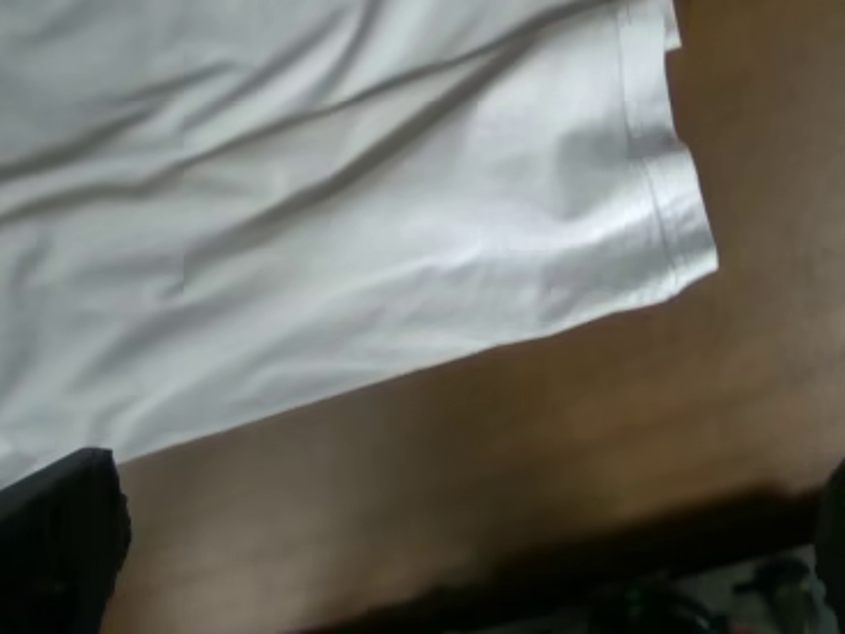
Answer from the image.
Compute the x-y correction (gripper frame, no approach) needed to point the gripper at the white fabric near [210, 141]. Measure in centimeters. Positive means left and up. (+13.1, -4.7)
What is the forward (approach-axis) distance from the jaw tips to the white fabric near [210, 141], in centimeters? 27.8
